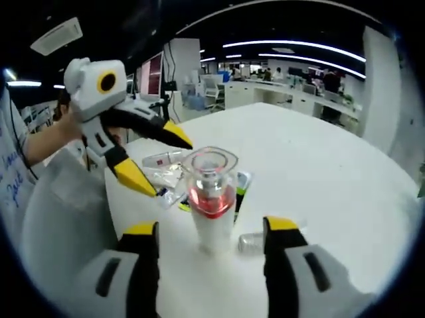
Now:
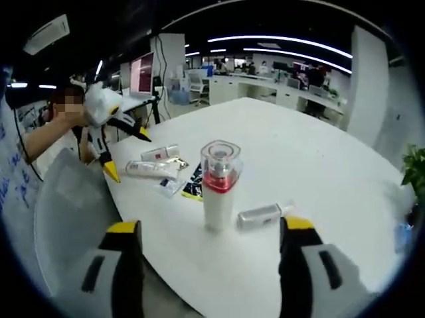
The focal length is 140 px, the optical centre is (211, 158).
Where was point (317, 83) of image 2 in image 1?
[332, 89]
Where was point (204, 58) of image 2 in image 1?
[220, 64]
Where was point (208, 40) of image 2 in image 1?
[223, 46]
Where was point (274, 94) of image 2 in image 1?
[290, 100]
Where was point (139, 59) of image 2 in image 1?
[149, 61]
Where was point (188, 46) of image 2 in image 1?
[203, 52]
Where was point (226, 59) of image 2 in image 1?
[242, 65]
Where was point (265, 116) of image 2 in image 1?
[280, 122]
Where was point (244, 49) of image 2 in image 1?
[258, 54]
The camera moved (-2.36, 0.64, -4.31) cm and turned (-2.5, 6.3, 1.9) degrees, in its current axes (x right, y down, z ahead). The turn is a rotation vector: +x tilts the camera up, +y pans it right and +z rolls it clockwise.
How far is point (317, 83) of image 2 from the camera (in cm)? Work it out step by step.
Same point in image 1: (332, 89)
Lens distortion: too large to triangulate
Depth by eye ≈ 267.6 cm
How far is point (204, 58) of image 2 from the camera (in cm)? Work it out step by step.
Same point in image 1: (220, 64)
Lens distortion: too large to triangulate
Depth by eye ≈ 460.7 cm
